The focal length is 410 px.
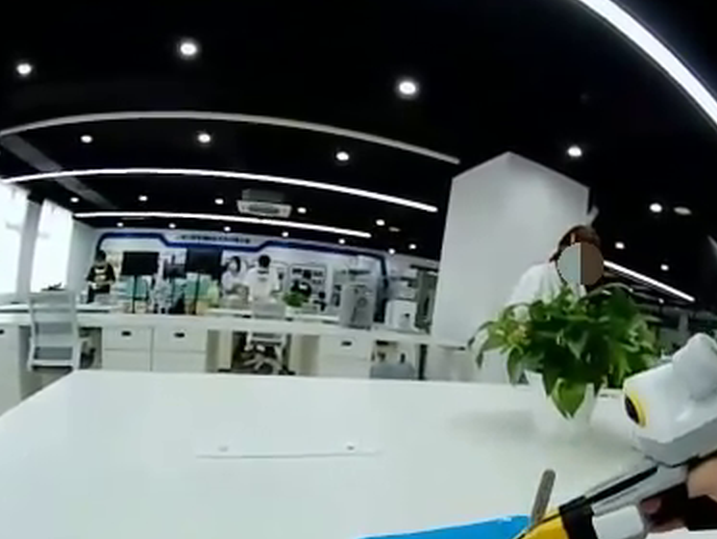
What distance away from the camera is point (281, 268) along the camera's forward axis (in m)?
5.35

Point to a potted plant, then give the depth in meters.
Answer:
(577, 347), 0.620 meters

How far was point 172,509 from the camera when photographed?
0.34 meters

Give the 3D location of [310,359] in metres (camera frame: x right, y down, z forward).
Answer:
(-0.360, 0.639, 2.921)

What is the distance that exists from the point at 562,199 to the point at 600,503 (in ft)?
11.56

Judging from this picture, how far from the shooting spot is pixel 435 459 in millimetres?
559

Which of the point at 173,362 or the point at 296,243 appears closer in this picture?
the point at 173,362

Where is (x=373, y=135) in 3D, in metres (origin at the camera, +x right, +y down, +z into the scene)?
(0.092, -1.302, 3.792)

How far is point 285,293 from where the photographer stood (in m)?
5.21

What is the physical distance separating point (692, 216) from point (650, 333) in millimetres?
3743

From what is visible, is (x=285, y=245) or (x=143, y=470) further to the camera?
(x=285, y=245)

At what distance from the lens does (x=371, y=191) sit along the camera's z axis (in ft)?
16.61

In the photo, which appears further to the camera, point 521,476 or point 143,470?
point 521,476

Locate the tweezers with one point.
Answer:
(543, 495)

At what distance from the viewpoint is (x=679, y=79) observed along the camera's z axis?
1.49 metres

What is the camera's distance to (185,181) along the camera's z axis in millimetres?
5180

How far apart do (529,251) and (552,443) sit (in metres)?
2.69

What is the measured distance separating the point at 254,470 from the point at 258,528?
5.59 inches

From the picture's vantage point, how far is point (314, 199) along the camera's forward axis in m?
5.45
